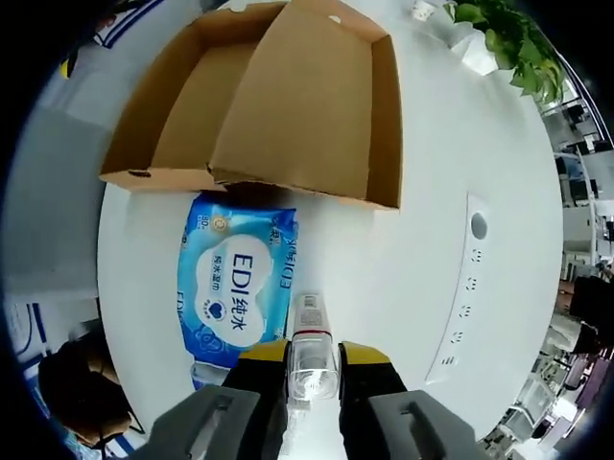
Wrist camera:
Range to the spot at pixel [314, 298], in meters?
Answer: 0.195 meters
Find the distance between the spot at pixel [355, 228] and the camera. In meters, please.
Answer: 0.217 meters
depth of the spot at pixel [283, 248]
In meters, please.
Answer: 0.179 meters
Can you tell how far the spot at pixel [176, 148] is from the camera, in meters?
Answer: 0.195 meters
